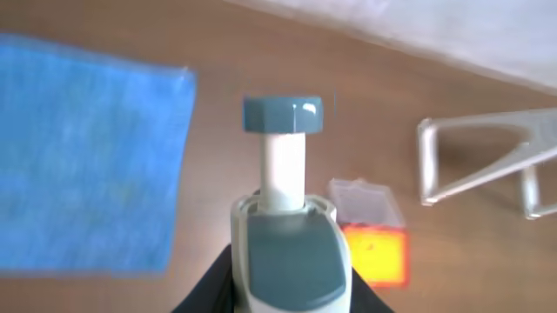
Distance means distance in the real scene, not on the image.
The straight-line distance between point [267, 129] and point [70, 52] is 473mm.
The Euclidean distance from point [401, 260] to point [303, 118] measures 465mm.
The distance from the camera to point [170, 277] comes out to 400mm.
